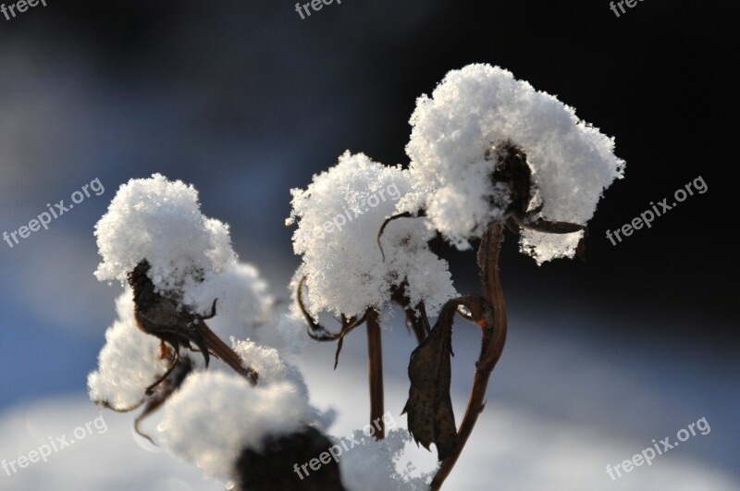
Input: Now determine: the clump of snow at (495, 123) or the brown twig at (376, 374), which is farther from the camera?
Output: brown twig
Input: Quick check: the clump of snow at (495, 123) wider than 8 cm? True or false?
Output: False.
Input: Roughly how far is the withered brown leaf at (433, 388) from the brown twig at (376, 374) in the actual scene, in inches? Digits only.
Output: 1.1
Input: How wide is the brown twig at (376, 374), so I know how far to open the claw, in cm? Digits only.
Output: 0.3
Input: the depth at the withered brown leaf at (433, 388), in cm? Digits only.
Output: 17.5
